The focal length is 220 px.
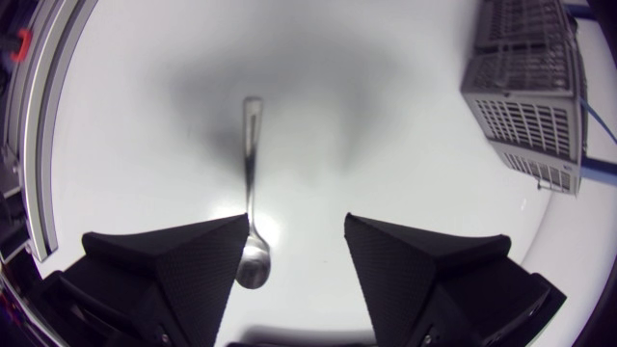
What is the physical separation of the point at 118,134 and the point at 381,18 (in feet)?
0.680

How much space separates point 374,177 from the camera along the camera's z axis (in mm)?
152

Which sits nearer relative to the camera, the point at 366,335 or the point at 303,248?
the point at 303,248

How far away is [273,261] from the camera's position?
15.4 cm

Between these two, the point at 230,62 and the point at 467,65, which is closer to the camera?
the point at 230,62

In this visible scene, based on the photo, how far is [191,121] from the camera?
0.406 ft

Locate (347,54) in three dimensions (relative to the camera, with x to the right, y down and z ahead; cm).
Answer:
(3.2, -7.1, 13.0)

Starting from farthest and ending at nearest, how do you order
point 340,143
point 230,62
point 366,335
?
1. point 366,335
2. point 340,143
3. point 230,62

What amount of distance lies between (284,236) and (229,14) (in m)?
0.156

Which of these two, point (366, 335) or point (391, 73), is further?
point (366, 335)

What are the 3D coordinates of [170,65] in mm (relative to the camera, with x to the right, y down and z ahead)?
(-83, -63, 113)

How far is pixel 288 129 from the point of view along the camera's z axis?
0.135 metres

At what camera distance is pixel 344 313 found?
0.183 meters

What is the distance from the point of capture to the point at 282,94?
13.0 centimetres

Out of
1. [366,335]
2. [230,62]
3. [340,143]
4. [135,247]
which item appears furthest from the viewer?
[366,335]

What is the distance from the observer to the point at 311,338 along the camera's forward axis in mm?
187

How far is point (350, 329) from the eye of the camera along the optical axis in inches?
7.58

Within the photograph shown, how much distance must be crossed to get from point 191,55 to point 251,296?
0.189 metres

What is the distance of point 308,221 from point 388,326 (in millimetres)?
95

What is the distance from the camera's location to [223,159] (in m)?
0.132

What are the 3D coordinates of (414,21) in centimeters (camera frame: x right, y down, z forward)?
(9.2, -11.3, 13.1)

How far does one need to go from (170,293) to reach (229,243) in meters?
0.045

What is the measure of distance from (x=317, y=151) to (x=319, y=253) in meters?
0.079
